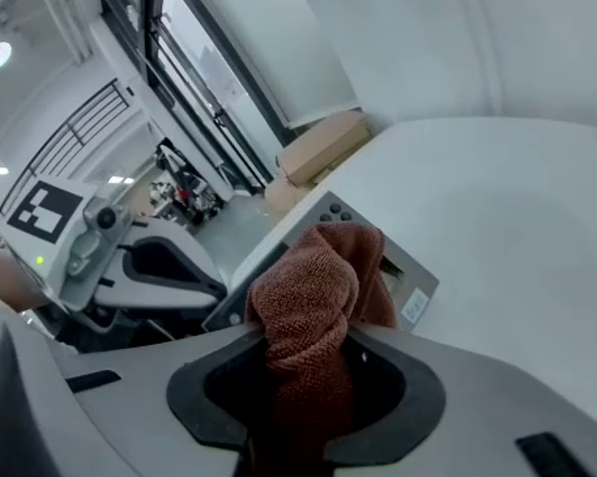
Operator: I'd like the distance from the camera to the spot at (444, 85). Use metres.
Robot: 0.315 m or so.
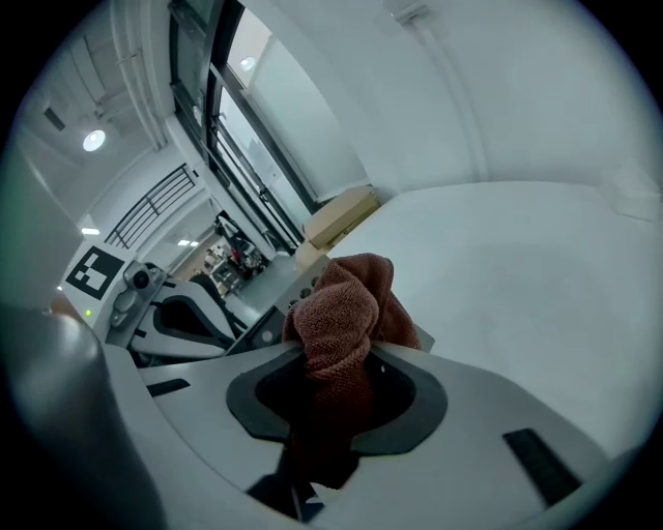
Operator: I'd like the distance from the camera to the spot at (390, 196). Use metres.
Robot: 0.533 m or so.
